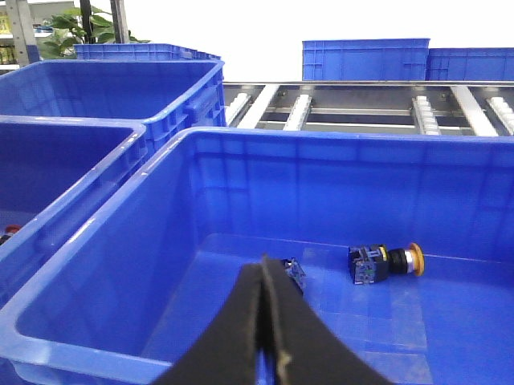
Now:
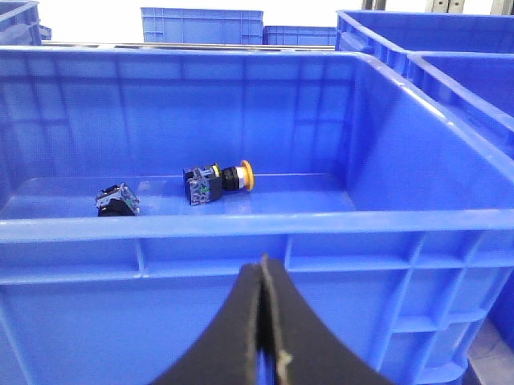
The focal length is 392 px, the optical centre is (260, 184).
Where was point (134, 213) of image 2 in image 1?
[301, 289]
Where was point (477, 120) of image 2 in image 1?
out of view
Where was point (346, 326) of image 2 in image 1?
out of view
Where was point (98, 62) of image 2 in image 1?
[280, 144]
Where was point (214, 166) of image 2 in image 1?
[382, 247]
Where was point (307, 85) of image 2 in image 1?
[498, 172]
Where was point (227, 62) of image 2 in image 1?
[407, 148]
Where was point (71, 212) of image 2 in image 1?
hidden
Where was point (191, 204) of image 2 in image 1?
[354, 283]
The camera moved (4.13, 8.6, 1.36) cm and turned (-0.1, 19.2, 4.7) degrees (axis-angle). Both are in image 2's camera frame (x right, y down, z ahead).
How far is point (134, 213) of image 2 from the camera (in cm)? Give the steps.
Match in image 1: (301, 289)
Lens distortion: small
Corrected for the turn = (301, 289) rotated by (0.1, -19.2, -4.7) degrees = (177, 292)
Disparity in y = 292 - 213 = 79 px
Pixels from centre = 292 - 184 = 108 px
Depth = (focal length × move down - pixels from centre × move ahead) / disparity = (392 × 8.6 - 108 × 1.36) / 79 = (3371.2 - 146.88) / 79 = 3224.32 / 79 = 40.8 cm
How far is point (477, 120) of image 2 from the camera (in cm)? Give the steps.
Match in image 1: out of view, so can't triangulate
Estimated depth ≈ 32.1 cm
